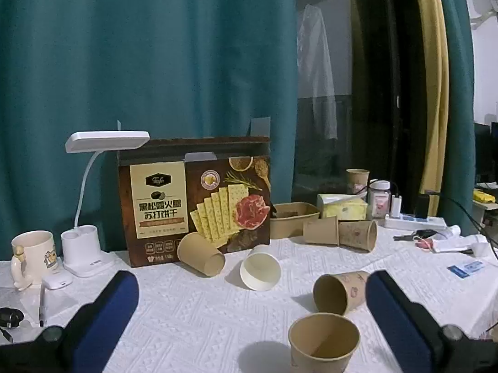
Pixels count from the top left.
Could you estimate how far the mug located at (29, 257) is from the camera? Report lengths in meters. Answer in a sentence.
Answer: The mug located at (29, 257) lies at roughly 0.398 m from the camera.
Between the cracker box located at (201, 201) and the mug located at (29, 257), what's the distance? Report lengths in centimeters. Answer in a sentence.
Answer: The estimated distance from the mug located at (29, 257) to the cracker box located at (201, 201) is 37.5 cm.
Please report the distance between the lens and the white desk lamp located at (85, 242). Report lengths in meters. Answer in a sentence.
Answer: The white desk lamp located at (85, 242) is at a depth of 0.502 m.
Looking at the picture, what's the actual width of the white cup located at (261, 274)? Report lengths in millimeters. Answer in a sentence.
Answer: Edge to edge, the white cup located at (261, 274) spans 73 mm.
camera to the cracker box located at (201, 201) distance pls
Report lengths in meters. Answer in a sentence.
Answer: The distance between the lens and the cracker box located at (201, 201) is 0.573 m.
